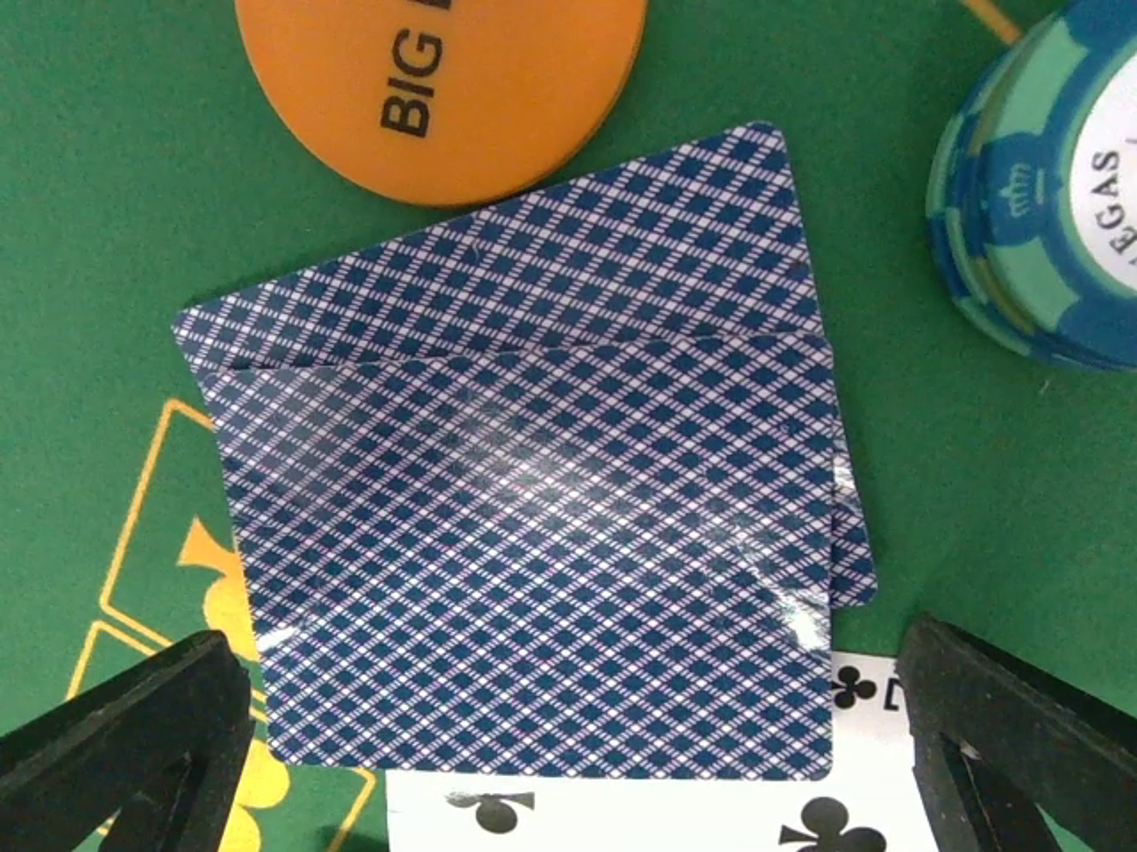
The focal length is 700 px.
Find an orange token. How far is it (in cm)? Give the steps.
Pixel: (446, 80)
Opposite edges: (270, 103), (613, 103)
Size in the image = 613 - 270 = 343 px
True size: about 4.2 cm
Distance from the camera = focal length * true size / size in the image = 700 * 4.2 / 343 = 8.6 cm
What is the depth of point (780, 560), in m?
0.090
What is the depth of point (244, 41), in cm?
8.2
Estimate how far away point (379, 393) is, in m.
0.093
